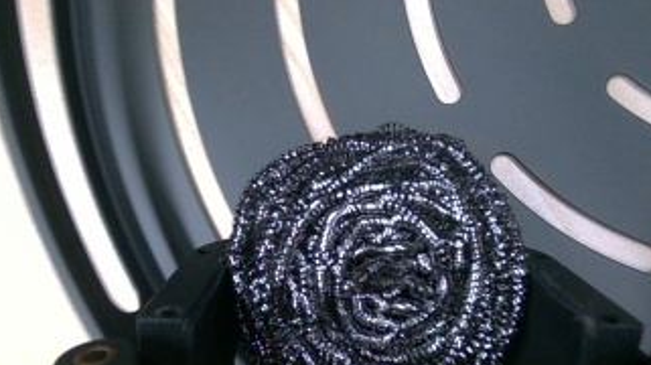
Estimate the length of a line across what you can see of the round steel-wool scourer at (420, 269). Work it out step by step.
True size ≈ 4.7 cm
Endpoints: (240, 313), (520, 245)
Apparent size = √((520 − 240)² + (313 − 245)²) = 288 px
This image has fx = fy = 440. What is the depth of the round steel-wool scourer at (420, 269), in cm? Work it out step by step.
Distance = focal length × true size ÷ apparent size = 440 × 4.7 ÷ 288 = 7.2 cm
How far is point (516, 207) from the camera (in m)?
0.13
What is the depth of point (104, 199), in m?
0.14
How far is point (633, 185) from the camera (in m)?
0.13
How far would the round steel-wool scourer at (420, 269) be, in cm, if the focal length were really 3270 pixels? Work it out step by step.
Distance = focal length × true size ÷ apparent size = 3270 × 4.7 ÷ 288 = 53.4 cm
